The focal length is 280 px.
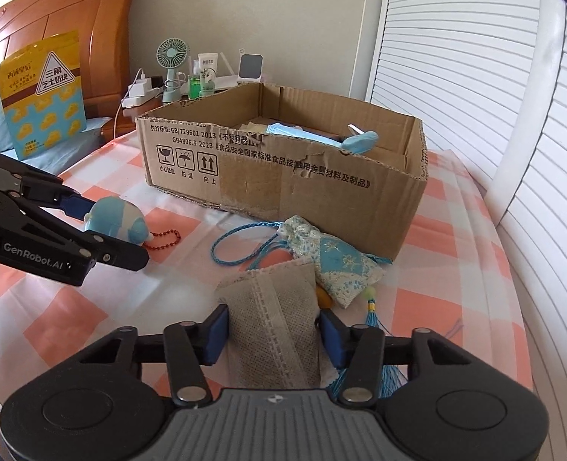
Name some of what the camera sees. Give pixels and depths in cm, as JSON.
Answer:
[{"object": "cardboard box", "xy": [322, 200], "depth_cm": 19.8}, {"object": "grey fabric pouch", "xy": [275, 324], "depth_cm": 12.3}]

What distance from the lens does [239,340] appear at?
4.81 inches

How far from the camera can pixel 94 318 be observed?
0.146 m

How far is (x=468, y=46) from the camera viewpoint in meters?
0.369

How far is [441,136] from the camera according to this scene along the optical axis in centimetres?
51.5

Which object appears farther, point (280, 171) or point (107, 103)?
point (107, 103)

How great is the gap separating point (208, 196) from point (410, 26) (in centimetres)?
76.7

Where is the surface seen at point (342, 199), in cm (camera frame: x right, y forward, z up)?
(4.1, 19.0, 2.1)

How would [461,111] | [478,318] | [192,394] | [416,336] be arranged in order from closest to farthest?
[192,394], [416,336], [478,318], [461,111]

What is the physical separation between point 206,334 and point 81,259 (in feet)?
0.261

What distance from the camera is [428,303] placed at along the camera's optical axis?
17.9cm

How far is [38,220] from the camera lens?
106mm

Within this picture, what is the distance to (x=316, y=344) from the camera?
12.0 centimetres

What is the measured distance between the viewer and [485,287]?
19.3 cm

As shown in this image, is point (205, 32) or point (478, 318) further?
point (205, 32)

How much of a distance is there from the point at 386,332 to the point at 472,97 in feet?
1.611

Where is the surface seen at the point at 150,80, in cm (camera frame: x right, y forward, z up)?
(-42.1, 73.6, 48.9)

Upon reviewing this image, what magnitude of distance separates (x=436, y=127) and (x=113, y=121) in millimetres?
806
